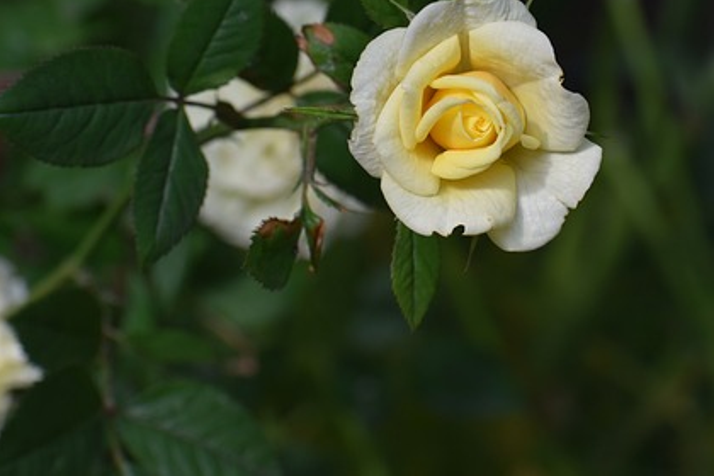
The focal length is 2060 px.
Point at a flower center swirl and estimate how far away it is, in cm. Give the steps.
Pixel: (470, 123)
Edge pixels: (430, 169), (504, 84)
Size in the image = sqrt((504 - 430)**2 + (169 - 84)**2) = 113 px
Real size ~ 2.0 cm
Depth = focal length * real size / size in the image = 2060 * 2.0 / 113 = 36.5 cm
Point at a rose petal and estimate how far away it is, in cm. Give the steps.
Pixel: (373, 96)
Edge pixels: (362, 167), (383, 33)
Size in the image = sqrt((383 - 362)**2 + (167 - 33)**2) = 136 px
Real size ~ 2.4 cm
Depth = focal length * real size / size in the image = 2060 * 2.4 / 136 = 36.4 cm
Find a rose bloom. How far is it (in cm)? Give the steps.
Pixel: (473, 123)
Edge pixels: (402, 28), (551, 235)
Size in the image = sqrt((551 - 402)**2 + (235 - 28)**2) = 255 px
Real size ~ 4.6 cm
Depth = focal length * real size / size in the image = 2060 * 4.6 / 255 = 37.2 cm
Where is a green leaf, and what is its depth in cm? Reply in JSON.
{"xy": [75, 107], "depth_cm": 40.9}
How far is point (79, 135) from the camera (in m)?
0.409
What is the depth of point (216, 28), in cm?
42.1
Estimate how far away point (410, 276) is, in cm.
38.1
